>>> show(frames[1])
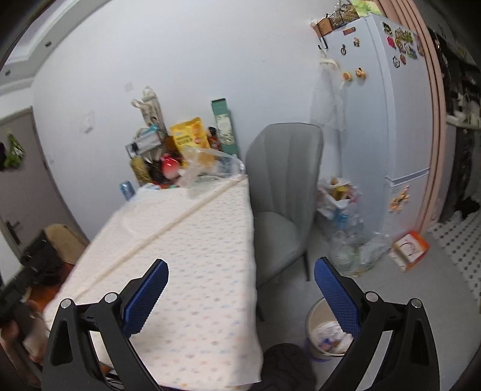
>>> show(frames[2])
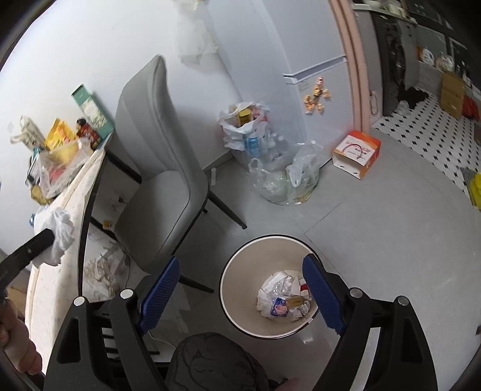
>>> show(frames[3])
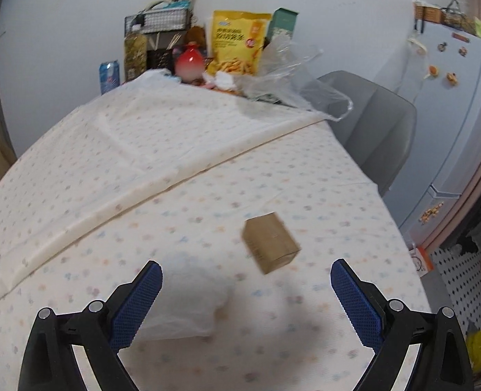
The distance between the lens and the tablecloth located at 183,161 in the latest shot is 0.25 m.
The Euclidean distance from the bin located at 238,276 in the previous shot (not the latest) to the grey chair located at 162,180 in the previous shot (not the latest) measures 0.53 m.
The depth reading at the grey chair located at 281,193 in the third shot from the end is 0.92 m.
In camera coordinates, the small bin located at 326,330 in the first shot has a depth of 0.59 m.
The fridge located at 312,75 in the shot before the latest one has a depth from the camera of 0.59 m.
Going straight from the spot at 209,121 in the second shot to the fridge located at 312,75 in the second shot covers 0.70 m.
